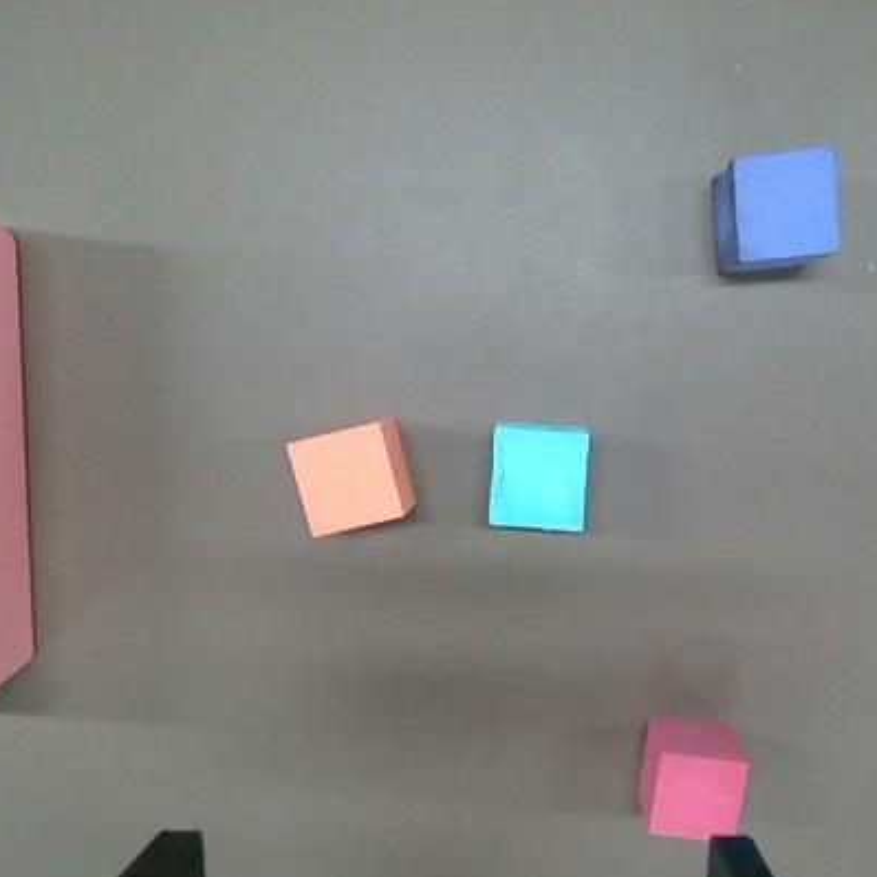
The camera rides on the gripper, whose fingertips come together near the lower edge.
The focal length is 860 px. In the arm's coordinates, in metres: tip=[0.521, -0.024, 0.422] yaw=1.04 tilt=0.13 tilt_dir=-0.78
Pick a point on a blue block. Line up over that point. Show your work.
Blue block: at (774, 201)
Going straight down, the gripper lands at: (515, 505)
Offset right in the picture ≈ 0.153 m
Offset up in the picture ≈ 0.174 m
Picture right, in the arm's axes = (cos(yaw), sin(yaw)) = (cos(1.04), sin(1.04)) = (0.506, 0.862)
Picture up, in the arm's axes = (-sin(yaw), cos(yaw)) = (-0.862, 0.506)
Move = offset right · picture right + offset up · picture up = 0.153 · (0.506, 0.862) + 0.174 · (-0.862, 0.506) = (-0.073, 0.220) m
Target = tip + move = (0.521, -0.024) + (-0.073, 0.220) = (0.448, 0.196) m
Distance to move = √((-0.073)² + 0.220²) = 0.232 m
Lined up before the move (within 0.02 m)? 0.232 ≥ 0.02, so no
